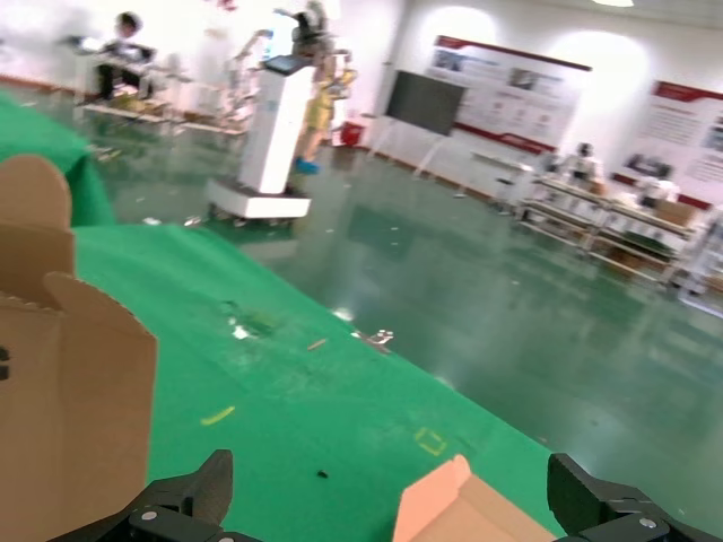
**Question:** camera to the box at (463, 515) distance pls
In millimeters, please. Return JSON.
**Answer:** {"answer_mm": 484}

**Question:** Who is nearer to the camera, the spot at (411, 464) or the spot at (123, 407)? Return JSON.
**Answer:** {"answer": "spot at (123, 407)"}

